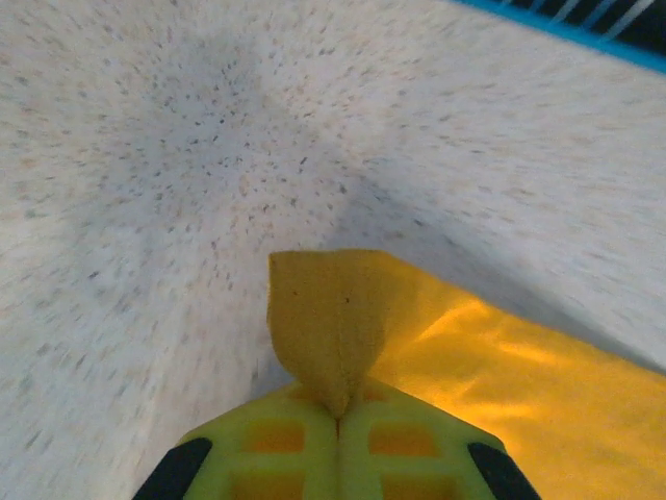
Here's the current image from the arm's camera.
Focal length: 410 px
[request] Give the depth of pixel <161, 449> relative to the camera. [centimeters]
[reply] 18.4 cm.
[request] Compute the depth of pixel <467, 159> in camera coordinates. [centimeters]
[reply] 22.9 cm.
[request] How far is pixel <149, 65> from me, looking through this camera (centimeters)?
[reply] 22.0 cm.
[request] Checking: how far is pixel <620, 481> from my camera right now (centimeters)?
[reply] 20.8 cm.
[request] I'd like to know the distance between pixel <620, 481> and pixel <467, 159>. [centimeters]
[reply] 18.7 cm.
